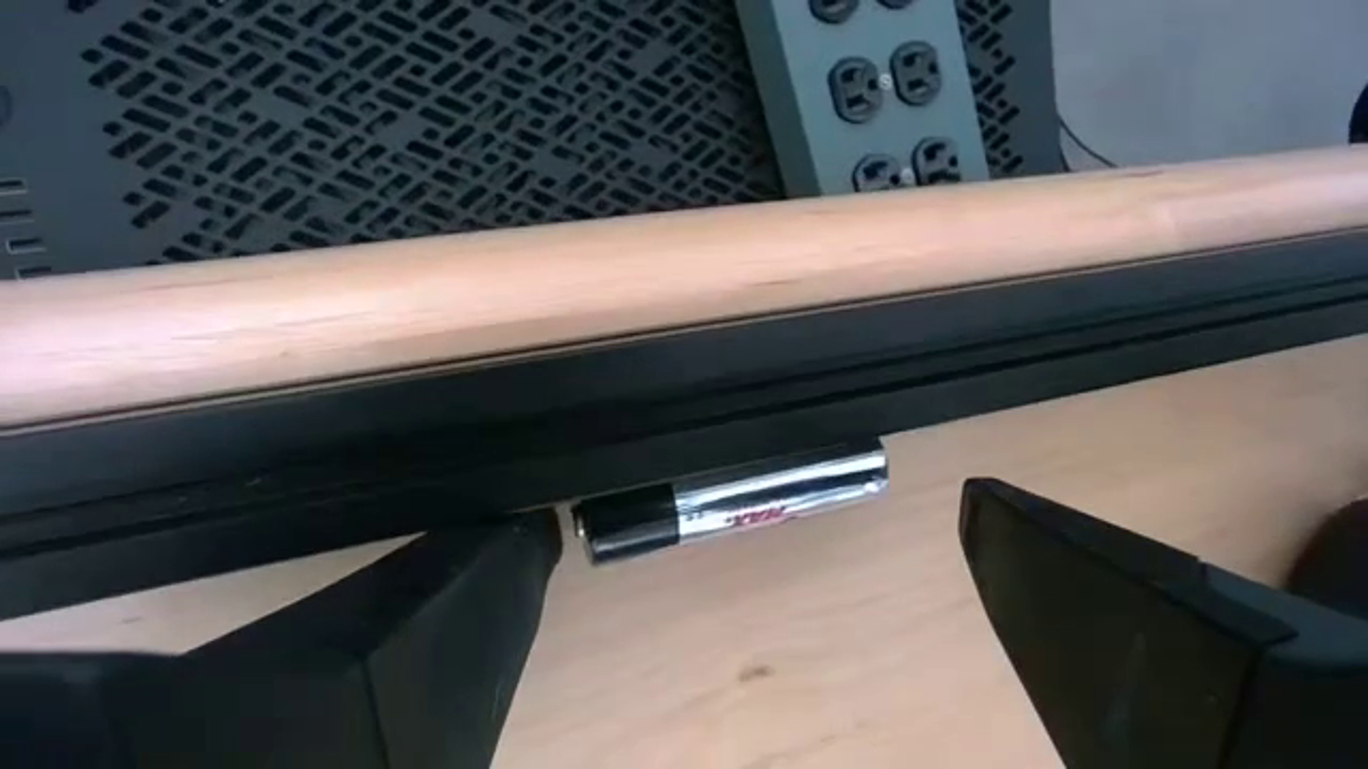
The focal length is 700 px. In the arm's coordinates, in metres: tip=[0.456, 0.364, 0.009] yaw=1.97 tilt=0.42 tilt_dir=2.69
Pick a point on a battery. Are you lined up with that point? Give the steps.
Battery: pixel (719, 503)
Where the gripper would land: (754, 513)
Error right in the image ≈ -0.007 m
Error up in the image ≈ 0.003 m
Image right, in the arm's axes = (cos(yaw), sin(yaw)) = (cos(1.97), sin(1.97)) = (-0.389, 0.921)
Image up, in the arm's axes = (-sin(yaw), cos(yaw)) = (-0.921, -0.389)
Move = error right × image right + error up × image up = -0.007 × (-0.389, 0.921) + 0.003 × (-0.921, -0.389) = (0.000, -0.008) m
Goal = tip + move = (0.456, 0.364) + (0.000, -0.008) = (0.456, 0.356) m
Distance to move = √(0.000² + (-0.008)²) = 0.008 m
Lined up (within 0.02 m)? 0.008 < 0.02, so yes
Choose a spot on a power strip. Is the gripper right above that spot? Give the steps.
Power strip: pixel (858, 60)
Where the gripper would land: (754, 513)
Error right in the image ≈ 0.031 m
Error up in the image ≈ 0.081 m
Image right, in the arm's axes = (cos(yaw), sin(yaw)) = (cos(1.97), sin(1.97)) = (-0.389, 0.921)
Image up, in the arm's axes = (-sin(yaw), cos(yaw)) = (-0.921, -0.389)
Move = error right × image right + error up × image up = 0.031 × (-0.389, 0.921) + 0.081 × (-0.921, -0.389) = (-0.087, -0.003) m
Goal = tip + move = (0.456, 0.364) + (-0.087, -0.003) = (0.369, 0.361) m
Distance to move = √((-0.087)² + (-0.003)²) = 0.087 m
Lined up (within 0.02 m)? 0.087 ≥ 0.02, so no
